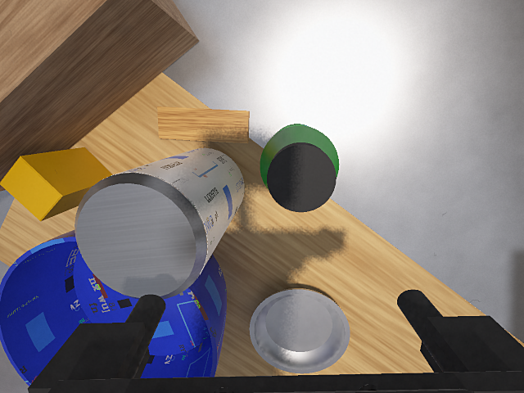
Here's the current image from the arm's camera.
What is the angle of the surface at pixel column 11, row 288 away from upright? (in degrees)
~1 degree.
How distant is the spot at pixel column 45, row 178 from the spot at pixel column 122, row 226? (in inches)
~4 in.
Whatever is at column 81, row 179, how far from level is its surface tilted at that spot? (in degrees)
~90 degrees.
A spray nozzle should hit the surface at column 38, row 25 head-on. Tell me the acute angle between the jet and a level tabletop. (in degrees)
~90 degrees.
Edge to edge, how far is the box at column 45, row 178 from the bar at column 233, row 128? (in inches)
~2 in.
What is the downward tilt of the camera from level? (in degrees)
~74 degrees.
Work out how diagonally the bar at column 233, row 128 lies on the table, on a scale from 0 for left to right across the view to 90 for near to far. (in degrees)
~3 degrees.
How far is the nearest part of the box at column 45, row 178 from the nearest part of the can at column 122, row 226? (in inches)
~2 in.
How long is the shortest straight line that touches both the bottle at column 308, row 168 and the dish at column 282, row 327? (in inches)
~4 in.
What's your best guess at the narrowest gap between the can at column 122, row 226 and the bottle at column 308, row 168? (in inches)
~1 in.
